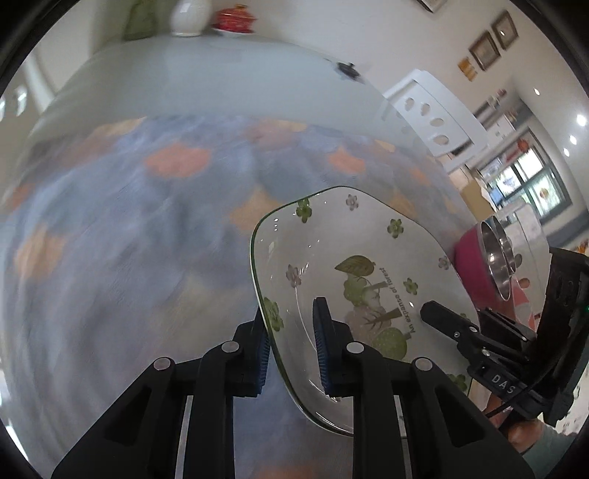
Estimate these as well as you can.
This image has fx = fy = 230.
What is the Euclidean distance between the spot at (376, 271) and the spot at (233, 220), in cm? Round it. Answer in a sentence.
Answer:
It comes to 12 cm.
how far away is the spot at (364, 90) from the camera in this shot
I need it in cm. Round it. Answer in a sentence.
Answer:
That's 49 cm.
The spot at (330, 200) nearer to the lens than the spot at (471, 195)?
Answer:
Yes
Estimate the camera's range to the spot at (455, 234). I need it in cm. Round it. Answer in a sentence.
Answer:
I'd say 32 cm.
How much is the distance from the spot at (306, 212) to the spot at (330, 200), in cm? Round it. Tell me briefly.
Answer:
Close to 2 cm.
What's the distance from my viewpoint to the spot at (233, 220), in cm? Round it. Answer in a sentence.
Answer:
The depth is 16 cm.
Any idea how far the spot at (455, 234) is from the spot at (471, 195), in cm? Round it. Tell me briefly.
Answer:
Estimated: 310 cm.
